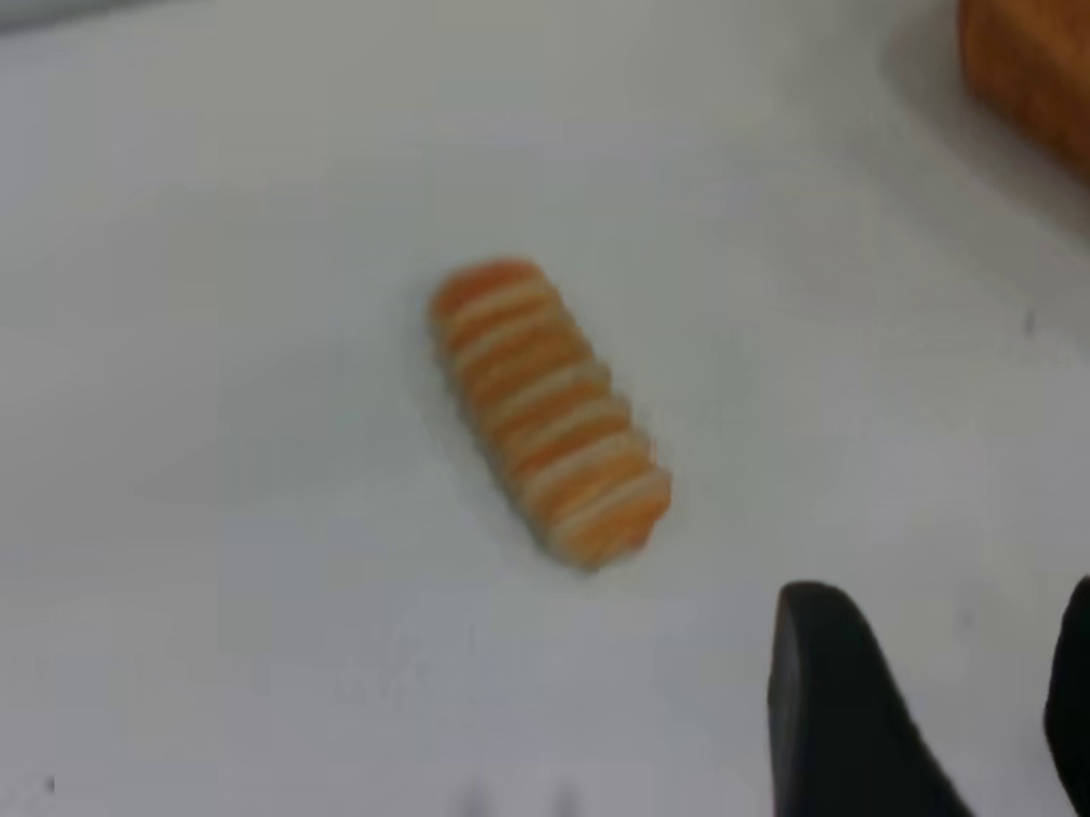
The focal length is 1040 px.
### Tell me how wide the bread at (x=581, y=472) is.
6.2 centimeters

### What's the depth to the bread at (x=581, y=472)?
43.3 centimeters

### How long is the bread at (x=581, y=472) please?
14.6 centimeters

